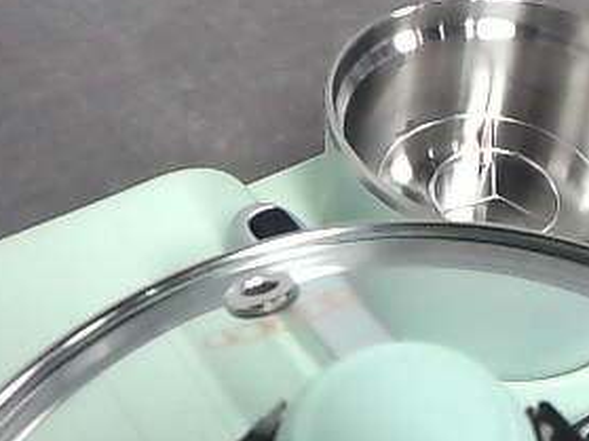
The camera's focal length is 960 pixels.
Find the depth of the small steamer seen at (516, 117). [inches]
17.7 in.
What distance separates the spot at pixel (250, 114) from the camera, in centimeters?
59.7 cm.
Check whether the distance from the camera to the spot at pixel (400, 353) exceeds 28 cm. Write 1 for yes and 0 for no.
0
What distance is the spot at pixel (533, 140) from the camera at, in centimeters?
44.5 cm.
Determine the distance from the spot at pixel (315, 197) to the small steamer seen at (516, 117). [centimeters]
10.4 cm.
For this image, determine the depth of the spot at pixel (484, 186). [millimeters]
445 mm.
